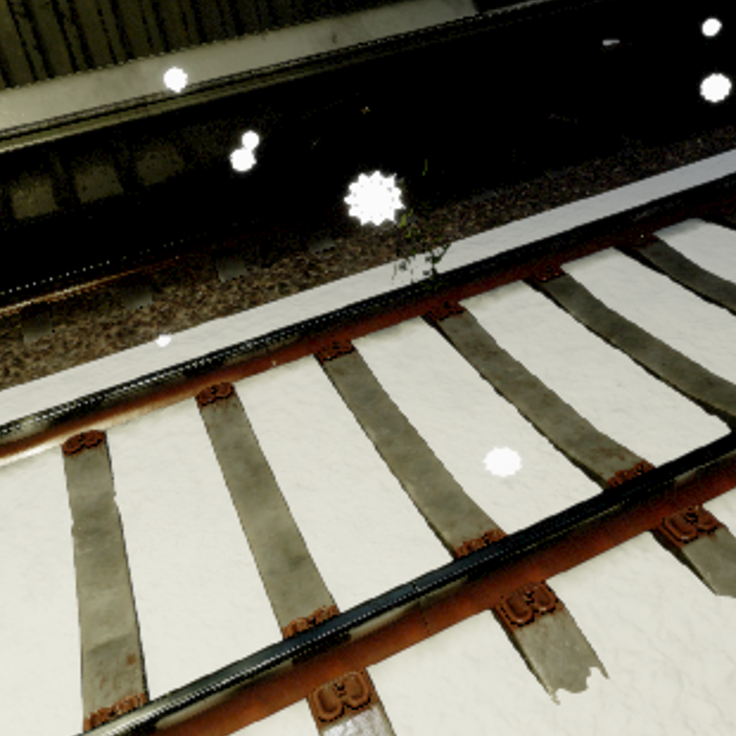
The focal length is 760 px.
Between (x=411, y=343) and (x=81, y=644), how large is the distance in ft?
8.03

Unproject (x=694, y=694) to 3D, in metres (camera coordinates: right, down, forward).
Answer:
(1.11, 1.09, 2.78)

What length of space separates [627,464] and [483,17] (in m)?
4.08

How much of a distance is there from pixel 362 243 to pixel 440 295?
5.18 feet

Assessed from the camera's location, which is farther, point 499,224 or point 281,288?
point 499,224

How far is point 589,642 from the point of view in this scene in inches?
116

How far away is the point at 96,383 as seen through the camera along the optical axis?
5.12 meters

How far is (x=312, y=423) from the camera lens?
4277mm

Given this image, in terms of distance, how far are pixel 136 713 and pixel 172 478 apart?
1.51 meters

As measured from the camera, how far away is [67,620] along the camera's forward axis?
3431 mm

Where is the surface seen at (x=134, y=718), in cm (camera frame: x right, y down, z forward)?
(-78, 114, 270)

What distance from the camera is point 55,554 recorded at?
12.4ft

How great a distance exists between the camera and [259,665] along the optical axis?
2783 mm

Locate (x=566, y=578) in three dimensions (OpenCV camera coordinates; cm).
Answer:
(79, 81, 319)

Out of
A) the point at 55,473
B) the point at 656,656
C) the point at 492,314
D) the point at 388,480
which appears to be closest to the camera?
the point at 656,656

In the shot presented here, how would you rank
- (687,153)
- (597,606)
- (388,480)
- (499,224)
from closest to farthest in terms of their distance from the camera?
1. (597,606)
2. (388,480)
3. (499,224)
4. (687,153)

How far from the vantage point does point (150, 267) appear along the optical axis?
622 centimetres

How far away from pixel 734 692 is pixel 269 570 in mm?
1818

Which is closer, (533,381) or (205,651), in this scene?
(205,651)

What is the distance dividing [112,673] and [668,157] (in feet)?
20.3

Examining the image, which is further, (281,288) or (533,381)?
(281,288)

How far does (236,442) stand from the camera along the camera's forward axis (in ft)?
13.8

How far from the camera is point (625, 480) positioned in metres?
3.42
